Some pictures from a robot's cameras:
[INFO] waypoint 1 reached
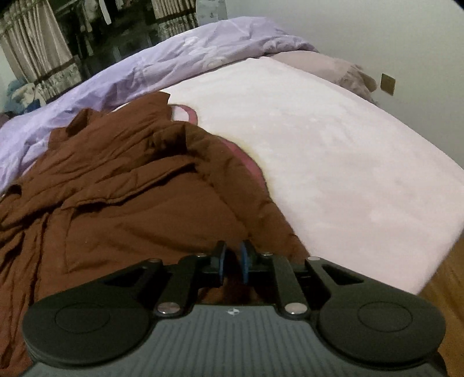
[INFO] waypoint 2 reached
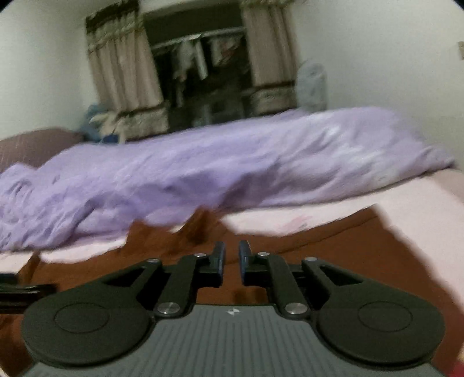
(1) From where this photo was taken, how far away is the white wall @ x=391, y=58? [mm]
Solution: 881 millimeters
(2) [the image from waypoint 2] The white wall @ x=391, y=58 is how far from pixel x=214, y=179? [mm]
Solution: 1395 millimeters
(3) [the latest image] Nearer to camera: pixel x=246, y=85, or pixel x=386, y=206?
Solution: pixel x=386, y=206
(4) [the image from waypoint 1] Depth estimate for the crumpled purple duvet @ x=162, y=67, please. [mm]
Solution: 516 millimeters
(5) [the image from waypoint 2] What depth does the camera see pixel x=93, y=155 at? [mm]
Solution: 1283 millimeters
